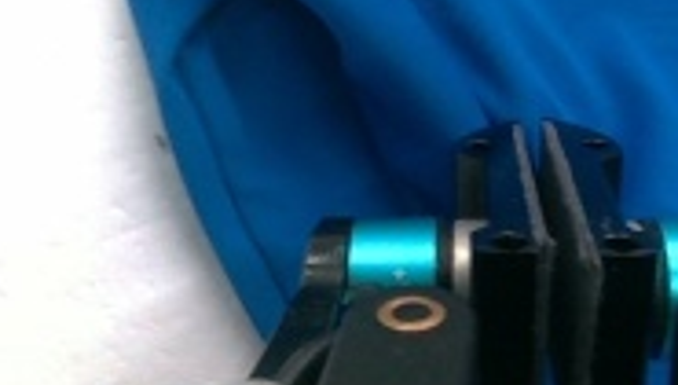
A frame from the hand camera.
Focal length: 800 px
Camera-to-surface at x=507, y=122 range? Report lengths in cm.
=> 10.0
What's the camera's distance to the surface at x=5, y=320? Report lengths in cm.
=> 10.7
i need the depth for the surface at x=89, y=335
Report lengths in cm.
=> 10.7
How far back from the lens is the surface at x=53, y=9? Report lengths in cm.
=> 12.5
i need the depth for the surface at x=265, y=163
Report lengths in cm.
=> 10.1
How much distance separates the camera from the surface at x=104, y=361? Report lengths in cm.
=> 10.6
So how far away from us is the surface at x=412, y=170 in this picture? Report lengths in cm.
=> 10.3
